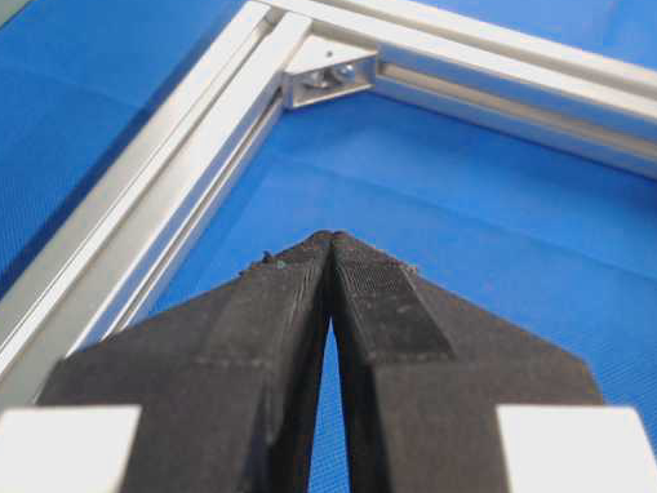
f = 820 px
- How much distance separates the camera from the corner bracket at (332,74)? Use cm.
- 30.8 centimeters
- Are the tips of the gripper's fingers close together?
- Yes, they meet.
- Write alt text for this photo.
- A black two-fingered gripper with its tips together points towards the corner of a metal frame on a blue surface.
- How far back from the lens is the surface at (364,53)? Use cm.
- 30.5 centimeters
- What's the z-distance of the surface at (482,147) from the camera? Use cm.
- 30.8 centimeters
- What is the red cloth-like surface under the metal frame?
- The surface under the frame is blue, not red, and it looks like a woven fabric or mat.
